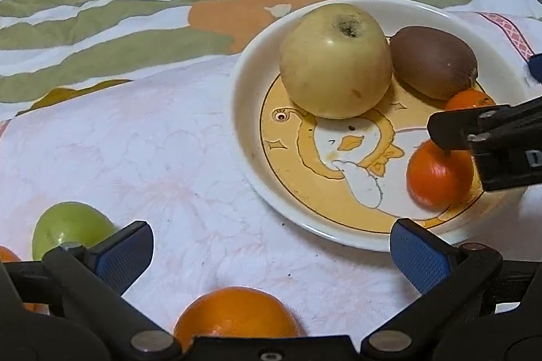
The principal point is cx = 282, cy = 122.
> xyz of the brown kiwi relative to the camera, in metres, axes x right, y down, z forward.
(0.107, -0.047, 0.245)
